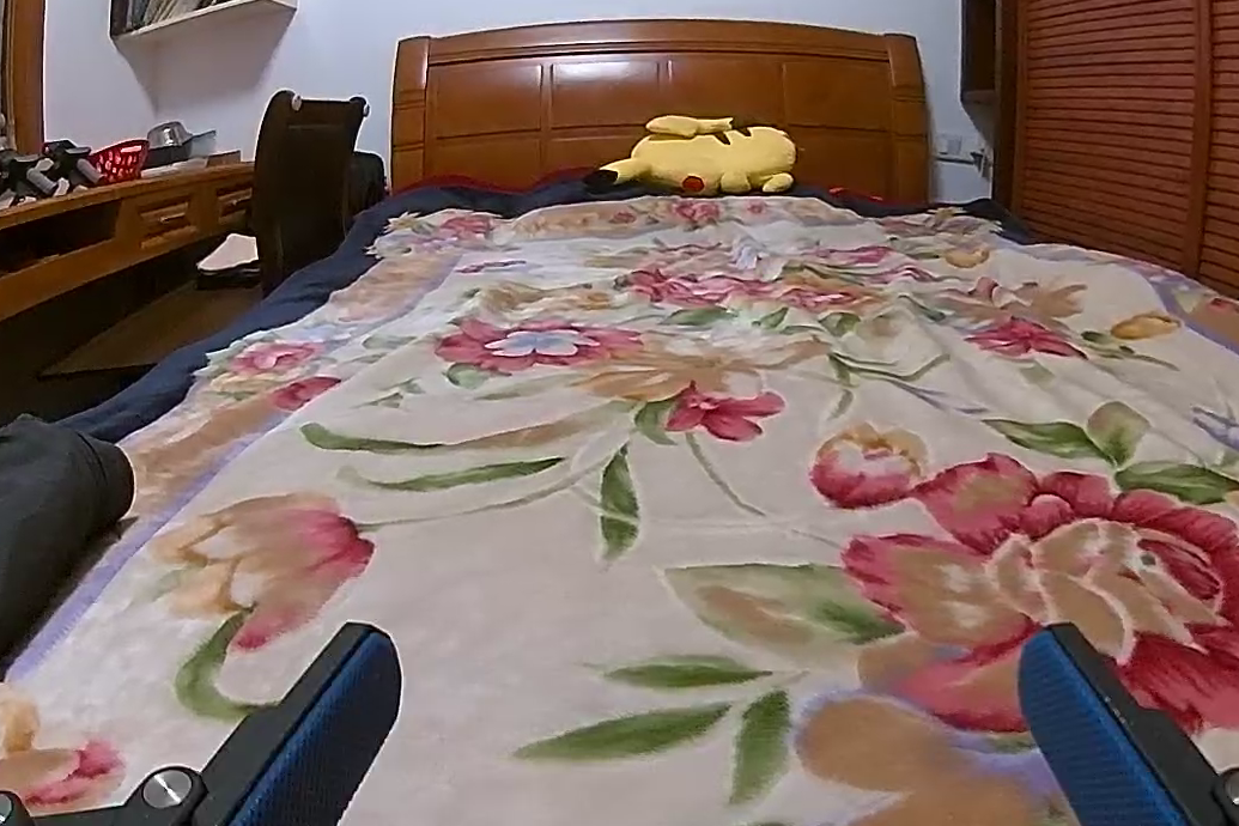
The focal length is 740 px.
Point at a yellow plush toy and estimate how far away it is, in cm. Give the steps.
Pixel: (714, 157)
Edges: (628, 152), (798, 160)
Apparent span = sqrt((798 - 628)^2 + (160 - 152)^2) = 170 px
True span: about 38.9 cm
Depth = focal length * true span / apparent span = 740 * 38.9 / 170 = 169.3 cm
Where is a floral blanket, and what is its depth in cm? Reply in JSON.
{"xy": [678, 366], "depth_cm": 66.0}
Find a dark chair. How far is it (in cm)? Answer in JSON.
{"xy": [307, 187], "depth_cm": 118.4}
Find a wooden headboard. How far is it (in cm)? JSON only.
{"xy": [660, 103], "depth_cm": 173.3}
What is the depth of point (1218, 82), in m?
0.81
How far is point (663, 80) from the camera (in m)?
1.72
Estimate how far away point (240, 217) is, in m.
1.57
